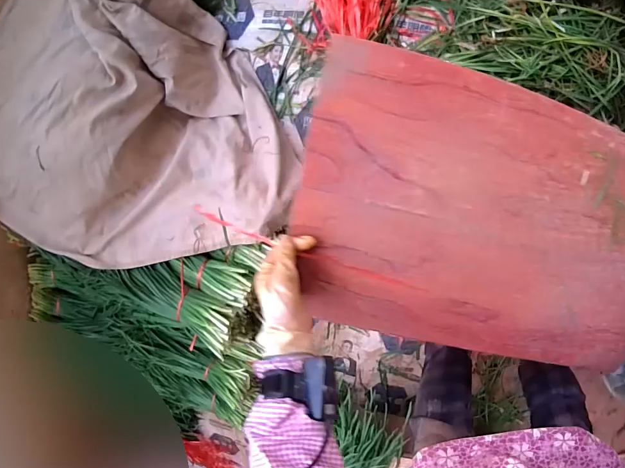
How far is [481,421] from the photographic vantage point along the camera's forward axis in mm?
1056

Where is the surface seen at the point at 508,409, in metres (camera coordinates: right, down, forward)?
(0.599, 0.558, 1.043)

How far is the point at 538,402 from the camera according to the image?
0.562 meters

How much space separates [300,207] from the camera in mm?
503

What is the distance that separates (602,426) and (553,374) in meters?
0.739

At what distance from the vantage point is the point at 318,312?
0.557 metres

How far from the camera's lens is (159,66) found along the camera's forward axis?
75.7 cm

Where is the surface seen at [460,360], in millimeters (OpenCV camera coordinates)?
(283, 248, 702)

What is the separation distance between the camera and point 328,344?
3.495 feet

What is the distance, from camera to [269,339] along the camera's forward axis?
45.5 cm

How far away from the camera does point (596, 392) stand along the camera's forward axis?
0.941 meters

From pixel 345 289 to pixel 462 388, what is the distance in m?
0.300

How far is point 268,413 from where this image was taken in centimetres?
40.2

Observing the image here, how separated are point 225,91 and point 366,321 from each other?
0.645m

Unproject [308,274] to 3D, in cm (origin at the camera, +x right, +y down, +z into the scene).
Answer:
(-0.6, 5.5, 53.6)
